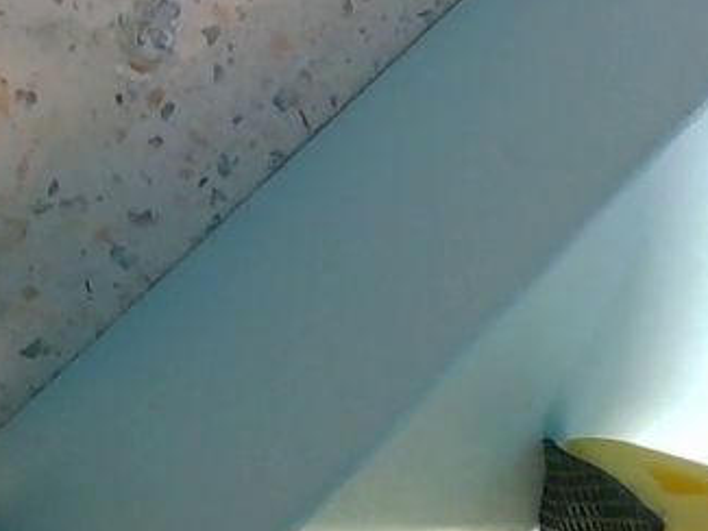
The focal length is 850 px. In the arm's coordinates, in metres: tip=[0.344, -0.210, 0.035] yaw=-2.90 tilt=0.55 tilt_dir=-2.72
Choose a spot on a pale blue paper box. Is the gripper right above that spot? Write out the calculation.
Pale blue paper box: pixel (454, 212)
Going straight down, the gripper lands at: (246, 479)
Error right in the picture ≈ 0.024 m
Error up in the picture ≈ 0.027 m
Picture right, in the arm's axes = (cos(yaw), sin(yaw)) = (cos(-2.90), sin(-2.90)) = (-0.971, -0.239)
Picture up, in the arm's axes = (-sin(yaw), cos(yaw)) = (0.239, -0.971)
Move = error right × picture right + error up × picture up = 0.024 × (-0.971, -0.239) + 0.027 × (0.239, -0.971) = (-0.017, -0.032) m
Goal = tip + move = (0.344, -0.210) + (-0.017, -0.032) = (0.327, -0.242) m
Length of the move = √((-0.017)² + (-0.032)²) = 0.036 m
Lined up (within 0.02 m)? 0.036 ≥ 0.02, so no
